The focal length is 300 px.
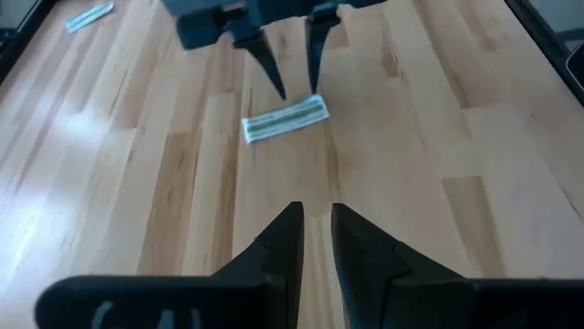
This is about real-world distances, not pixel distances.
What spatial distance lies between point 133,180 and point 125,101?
133mm

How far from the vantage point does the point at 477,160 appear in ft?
0.823

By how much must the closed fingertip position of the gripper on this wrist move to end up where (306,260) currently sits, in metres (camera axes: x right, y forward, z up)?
(0.000, 0.127, -0.056)

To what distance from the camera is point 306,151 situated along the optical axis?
0.290 meters

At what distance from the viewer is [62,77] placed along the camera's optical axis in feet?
1.460

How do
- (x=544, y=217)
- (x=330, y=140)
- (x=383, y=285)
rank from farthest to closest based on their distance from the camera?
1. (x=330, y=140)
2. (x=544, y=217)
3. (x=383, y=285)

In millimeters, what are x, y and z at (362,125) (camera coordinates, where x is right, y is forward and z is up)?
(68, 293, 41)

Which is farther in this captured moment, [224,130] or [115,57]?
[115,57]

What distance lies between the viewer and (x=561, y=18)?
12.26 inches

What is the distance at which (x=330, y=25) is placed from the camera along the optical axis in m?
0.264

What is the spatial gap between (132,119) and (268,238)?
0.357 meters

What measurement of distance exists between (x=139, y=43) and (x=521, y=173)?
20.24 inches

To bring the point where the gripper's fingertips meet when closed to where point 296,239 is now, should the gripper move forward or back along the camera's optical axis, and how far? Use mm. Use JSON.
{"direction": "back", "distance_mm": 35}

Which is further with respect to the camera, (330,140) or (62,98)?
(62,98)

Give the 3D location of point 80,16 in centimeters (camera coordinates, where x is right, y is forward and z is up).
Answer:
(-39.0, 53.3, 27.4)

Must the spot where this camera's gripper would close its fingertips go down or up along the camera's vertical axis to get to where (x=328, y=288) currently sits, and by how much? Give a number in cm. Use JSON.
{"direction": "down", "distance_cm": 7.2}

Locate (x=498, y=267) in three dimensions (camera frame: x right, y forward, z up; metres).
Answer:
(0.145, 0.207, -0.071)

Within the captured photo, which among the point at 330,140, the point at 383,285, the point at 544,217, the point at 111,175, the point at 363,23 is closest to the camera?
the point at 383,285

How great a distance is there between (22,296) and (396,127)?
1.251 ft

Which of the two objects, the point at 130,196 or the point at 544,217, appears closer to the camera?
the point at 544,217

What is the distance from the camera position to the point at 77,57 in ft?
1.532

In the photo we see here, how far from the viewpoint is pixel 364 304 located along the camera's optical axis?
0.237ft

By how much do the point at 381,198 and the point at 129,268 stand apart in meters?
0.232

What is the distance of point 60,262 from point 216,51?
302mm

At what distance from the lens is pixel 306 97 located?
326mm

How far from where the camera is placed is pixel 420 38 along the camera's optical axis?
34.0 centimetres

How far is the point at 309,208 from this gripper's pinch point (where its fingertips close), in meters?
0.150
